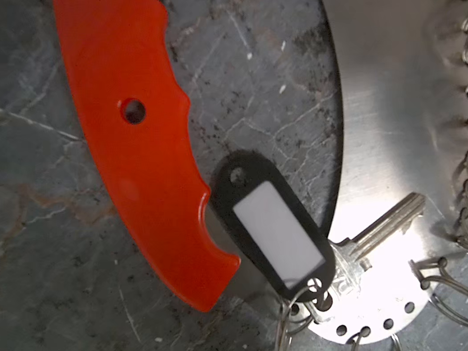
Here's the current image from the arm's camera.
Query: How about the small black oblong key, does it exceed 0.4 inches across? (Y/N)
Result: Y
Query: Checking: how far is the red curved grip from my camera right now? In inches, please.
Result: 3.2
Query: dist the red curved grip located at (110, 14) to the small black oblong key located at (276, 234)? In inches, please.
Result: 2.9
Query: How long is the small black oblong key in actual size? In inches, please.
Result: 2.1
